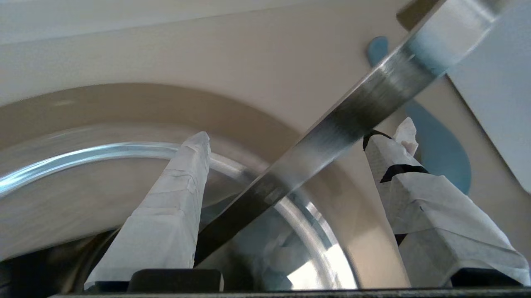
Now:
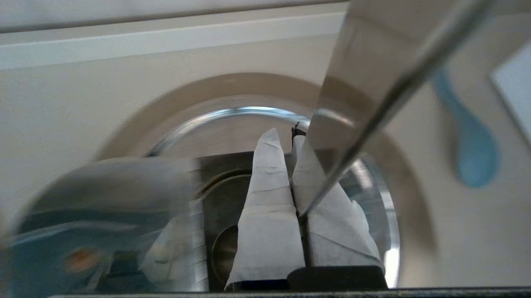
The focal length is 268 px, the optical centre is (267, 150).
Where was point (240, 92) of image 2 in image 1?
[86, 115]
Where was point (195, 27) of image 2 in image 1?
out of view
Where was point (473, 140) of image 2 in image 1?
[438, 137]
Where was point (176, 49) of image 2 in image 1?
out of view
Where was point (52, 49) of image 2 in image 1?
out of view
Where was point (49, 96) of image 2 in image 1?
out of view
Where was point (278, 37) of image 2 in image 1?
[146, 12]
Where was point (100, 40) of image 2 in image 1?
out of view
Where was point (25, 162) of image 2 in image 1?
out of view
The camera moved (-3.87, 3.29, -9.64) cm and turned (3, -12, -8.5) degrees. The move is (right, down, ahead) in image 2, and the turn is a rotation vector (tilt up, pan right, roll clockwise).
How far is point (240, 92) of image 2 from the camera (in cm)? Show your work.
Same point in image 1: (86, 115)
Lens distortion: small
Without the rotation = (86, 115) rotated by (-3, 12, 8.5) degrees = (164, 113)
Shift in x = 164 − 240 = -76 px
Pixels from centre = 164 − 267 = -103 px
Depth = (focal length × move right − pixels from centre × move ahead) / shift = (268 × (-3.87) − (-103) × (-9.64)) / (-76) = (-1037.16 − 992.92) / (-76) = -2030.08 / (-76) = 26.7 cm
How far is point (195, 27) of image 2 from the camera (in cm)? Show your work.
Same point in image 1: out of view, so can't triangulate
Depth by eye ≈ 25.5 cm
